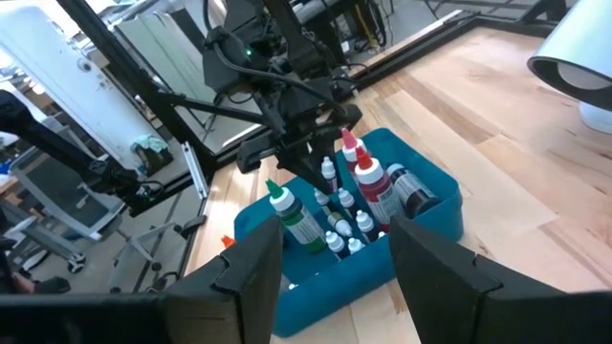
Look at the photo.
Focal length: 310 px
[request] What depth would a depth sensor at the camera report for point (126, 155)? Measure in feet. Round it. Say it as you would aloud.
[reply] Thirteen feet
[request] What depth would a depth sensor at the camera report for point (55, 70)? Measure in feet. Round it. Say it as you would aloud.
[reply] Eleven feet
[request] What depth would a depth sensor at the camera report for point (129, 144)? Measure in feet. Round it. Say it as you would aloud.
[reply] Thirteen feet
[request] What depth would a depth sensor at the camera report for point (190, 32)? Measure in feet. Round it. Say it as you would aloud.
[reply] Fifteen feet
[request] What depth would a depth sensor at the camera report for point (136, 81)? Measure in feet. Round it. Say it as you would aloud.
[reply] Two feet
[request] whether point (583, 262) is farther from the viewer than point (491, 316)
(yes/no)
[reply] Yes
